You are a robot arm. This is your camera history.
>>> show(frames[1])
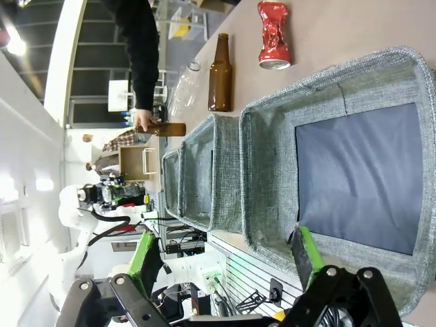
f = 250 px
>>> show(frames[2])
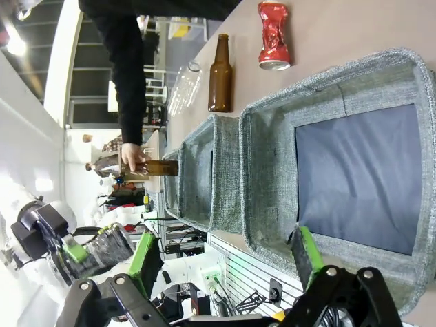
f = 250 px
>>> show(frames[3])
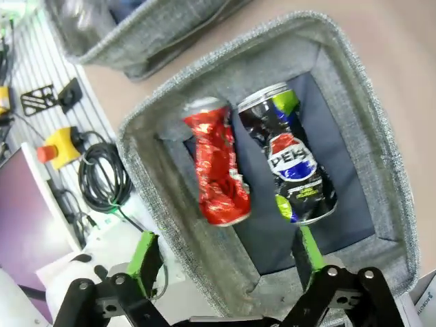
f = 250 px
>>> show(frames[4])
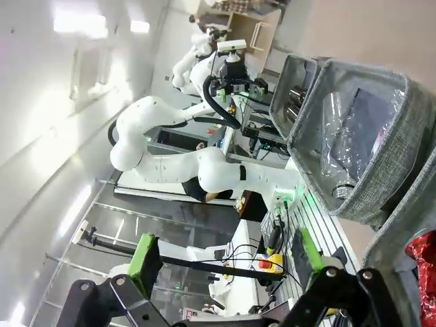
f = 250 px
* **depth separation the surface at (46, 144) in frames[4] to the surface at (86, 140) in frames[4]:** 30.7 in.
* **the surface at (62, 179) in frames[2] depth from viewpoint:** 174.5 in.
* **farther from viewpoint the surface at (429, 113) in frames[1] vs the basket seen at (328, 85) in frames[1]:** The basket seen at (328, 85) in frames[1].
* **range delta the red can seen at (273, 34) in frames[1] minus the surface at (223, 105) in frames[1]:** -8.4 in.
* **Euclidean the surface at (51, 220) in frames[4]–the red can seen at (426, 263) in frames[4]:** 121.2 in.
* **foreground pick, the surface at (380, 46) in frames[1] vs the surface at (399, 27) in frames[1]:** The surface at (399, 27) in frames[1].
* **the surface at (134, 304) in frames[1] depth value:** 3.1 in.
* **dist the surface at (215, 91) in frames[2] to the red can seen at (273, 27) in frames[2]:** 9.4 in.
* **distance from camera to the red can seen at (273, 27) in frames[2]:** 14.3 in.
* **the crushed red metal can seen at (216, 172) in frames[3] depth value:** 10.1 in.
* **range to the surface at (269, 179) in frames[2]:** 15.9 in.
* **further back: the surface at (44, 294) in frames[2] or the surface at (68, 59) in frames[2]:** The surface at (68, 59) in frames[2].
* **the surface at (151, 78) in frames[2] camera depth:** 205.2 in.
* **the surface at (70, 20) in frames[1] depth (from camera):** 170.3 in.
